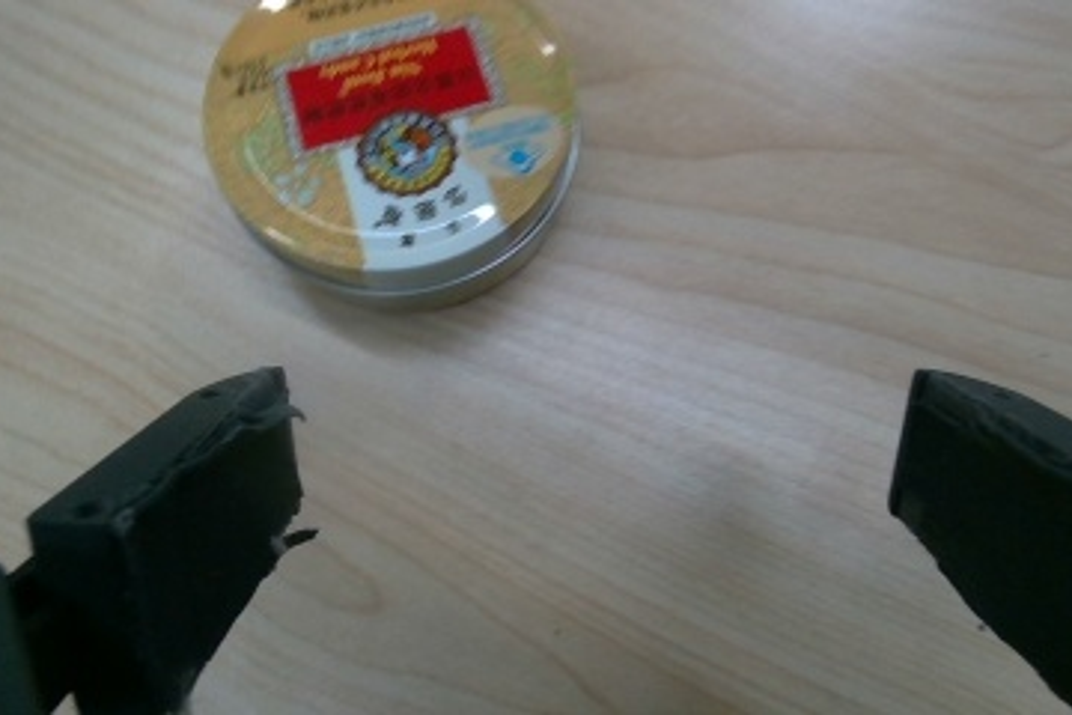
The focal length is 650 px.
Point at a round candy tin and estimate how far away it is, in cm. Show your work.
Pixel: (391, 111)
Edge pixels: (209, 153), (576, 153)
Apparent size = 576 - 209 = 367 px
Physical size ≈ 6.6 cm
Distance from the camera = focal length · physical size / apparent size = 650 · 6.6 / 367 = 11.7 cm
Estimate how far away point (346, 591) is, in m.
0.12
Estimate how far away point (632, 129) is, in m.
0.15
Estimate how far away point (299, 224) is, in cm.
11.3
